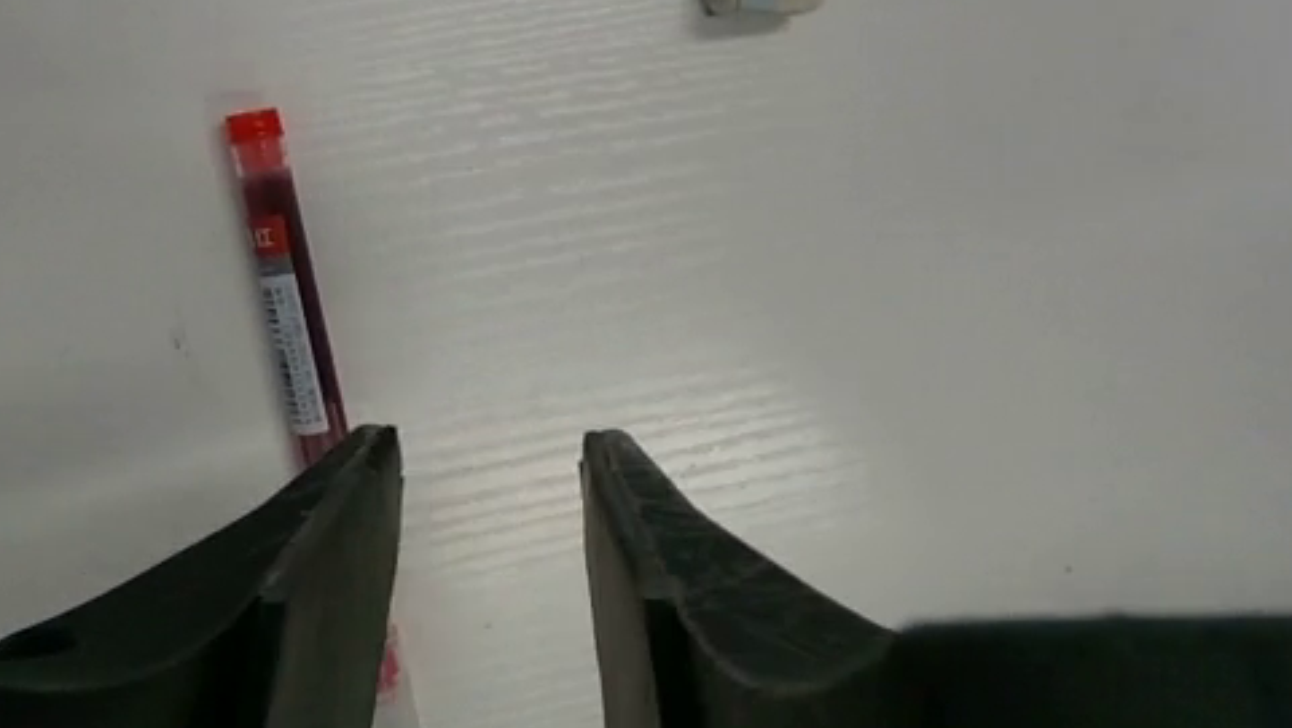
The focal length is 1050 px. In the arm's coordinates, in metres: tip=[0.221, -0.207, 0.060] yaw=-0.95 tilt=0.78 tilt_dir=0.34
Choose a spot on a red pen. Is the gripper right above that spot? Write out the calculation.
Red pen: at (315, 412)
Spot straight below the gripper: (416, 375)
Error right in the image ≈ -0.020 m
Error up in the image ≈ -0.004 m
Image right, in the arm's axes = (cos(yaw), sin(yaw)) = (cos(-0.95), sin(-0.95)) = (0.582, -0.813)
Image up, in the arm's axes = (-sin(yaw), cos(yaw)) = (0.813, 0.582)
Move = error right × image right + error up × image up = -0.020 × (0.582, -0.813) + (-0.004) × (0.813, 0.582) = (-0.015, 0.014) m
Target = tip + move = (0.221, -0.207) + (-0.015, 0.014) = (0.206, -0.193) m
Distance to move = √((-0.015)² + 0.014²) = 0.021 m
Lined up (within 0.02 m)? 0.021 ≥ 0.02, so no
